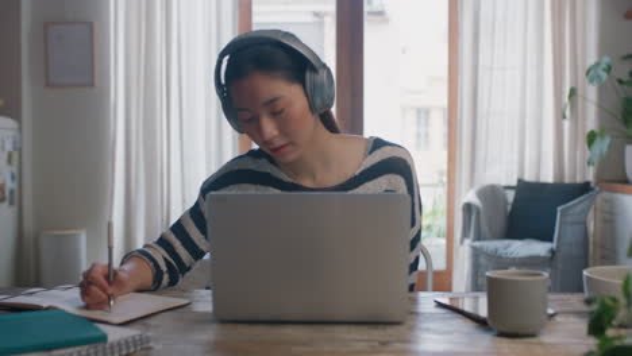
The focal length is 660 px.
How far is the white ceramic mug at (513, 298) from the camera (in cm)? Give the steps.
Edges: (517, 269), (517, 336)
Physical span ≈ 9.7 cm
Span in pixels = 336 − 269 = 67 px
Depth = focal length × physical span / span in pixels = 660 × 9.7 / 67 = 95.6 cm
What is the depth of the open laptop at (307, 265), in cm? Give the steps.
Edges: (210, 256), (409, 259)
Physical span ≈ 29.6 cm
Span in pixels = √((409 − 210)² + (259 − 256)²) = 199 px
Depth = focal length × physical span / span in pixels = 660 × 29.6 / 199 = 98.2 cm
